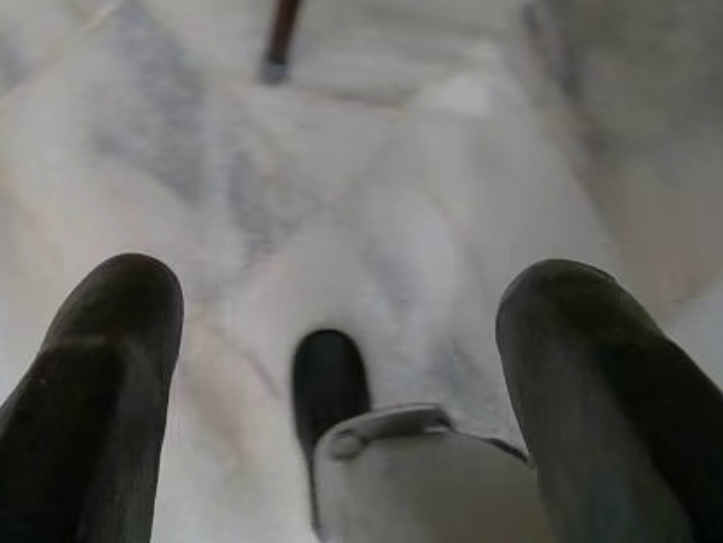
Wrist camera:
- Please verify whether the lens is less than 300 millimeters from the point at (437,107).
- No
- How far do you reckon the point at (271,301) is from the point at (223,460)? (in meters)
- ~0.147 meters
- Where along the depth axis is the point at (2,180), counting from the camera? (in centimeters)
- ~60.7 centimeters
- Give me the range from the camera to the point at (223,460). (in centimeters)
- ~62.6 centimeters
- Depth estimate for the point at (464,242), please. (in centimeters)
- ~65.5 centimeters
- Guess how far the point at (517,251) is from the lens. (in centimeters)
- ~66.0 centimeters
